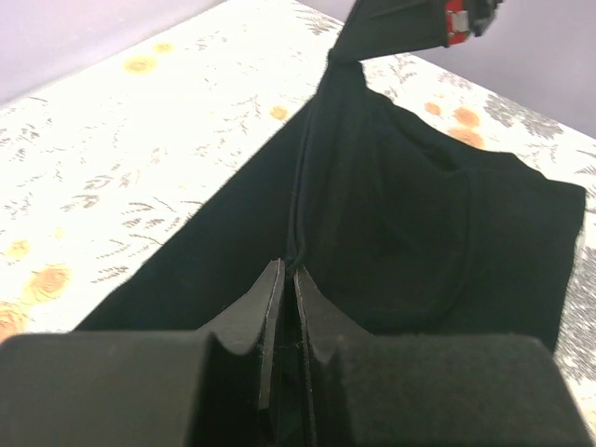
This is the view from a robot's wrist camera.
> checking depth order, point column 427, row 386 or point column 465, row 113 nearer the camera? Use a full sentence.
Of point column 427, row 386 and point column 465, row 113, the lower depth value goes to point column 427, row 386.
> checking depth order, point column 471, row 105 or point column 444, row 407 nearer the camera? Use a full sentence.
Of point column 471, row 105 and point column 444, row 407, the lower depth value goes to point column 444, row 407.
> checking depth order, point column 81, row 194 or point column 535, row 71 nearer the camera? Use a full sentence.
Of point column 81, row 194 and point column 535, row 71, the lower depth value goes to point column 81, row 194.
> Range to point column 352, row 244? Use a full sentence.
Judging by eye, point column 352, row 244 is 10.9 inches from the camera.
> Judging from the image, how far is point column 535, row 71 from point column 444, row 407? Use a full sentence.
Point column 535, row 71 and point column 444, row 407 sit about 20.3 inches from each other.
> Could you tell me how far apart point column 81, row 194 and point column 427, row 386 really are? Use a full sentence.
Point column 81, row 194 and point column 427, row 386 sit about 12.3 inches from each other.
> How far is point column 352, row 244 located from point column 465, row 113? Use a full sentence.
A straight line from point column 352, row 244 to point column 465, row 113 would be 9.4 inches long.
